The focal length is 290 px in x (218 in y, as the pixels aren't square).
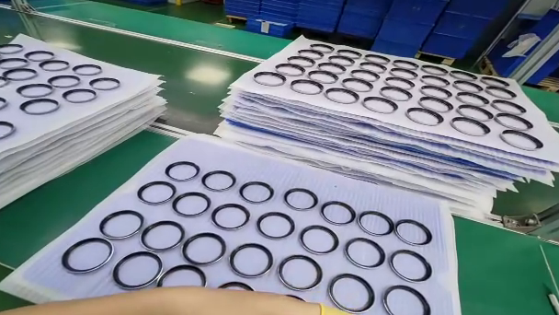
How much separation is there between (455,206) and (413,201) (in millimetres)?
101

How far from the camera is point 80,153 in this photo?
548mm

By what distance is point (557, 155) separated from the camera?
417 mm

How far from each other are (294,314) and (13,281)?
340 millimetres

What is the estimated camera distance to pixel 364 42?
3785 mm

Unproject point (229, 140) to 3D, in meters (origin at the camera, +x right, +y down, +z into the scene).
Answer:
(-0.095, -0.041, 0.547)

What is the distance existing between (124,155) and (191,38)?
102.3 cm

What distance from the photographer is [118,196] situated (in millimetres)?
432

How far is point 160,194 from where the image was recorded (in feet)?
1.447

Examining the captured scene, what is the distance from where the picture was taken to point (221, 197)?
450mm

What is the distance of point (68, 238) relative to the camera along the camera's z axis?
1.198 ft

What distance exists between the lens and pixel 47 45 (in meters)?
0.673

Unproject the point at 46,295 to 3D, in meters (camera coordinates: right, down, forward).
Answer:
(-0.260, 0.203, 0.310)

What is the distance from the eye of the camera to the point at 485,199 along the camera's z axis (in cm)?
52.8

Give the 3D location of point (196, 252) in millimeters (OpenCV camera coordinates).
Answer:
(-108, 163, 368)
